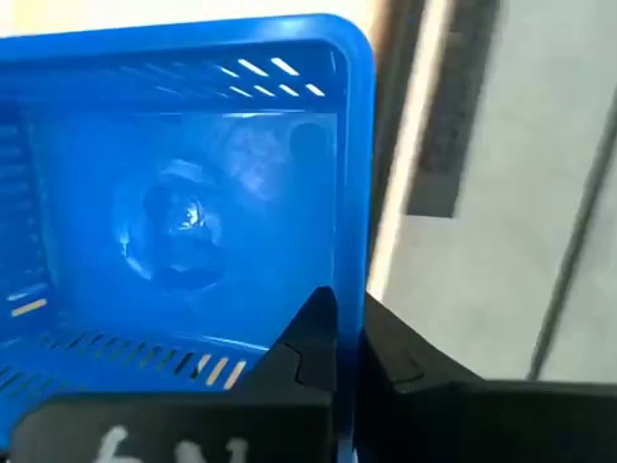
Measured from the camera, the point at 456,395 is 46 mm away.
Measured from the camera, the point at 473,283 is 1306 mm away.
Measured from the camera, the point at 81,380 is 160 mm away.
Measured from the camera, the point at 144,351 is 179 mm away.
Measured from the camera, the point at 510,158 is 1229 mm away.
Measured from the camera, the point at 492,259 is 1306 mm away.
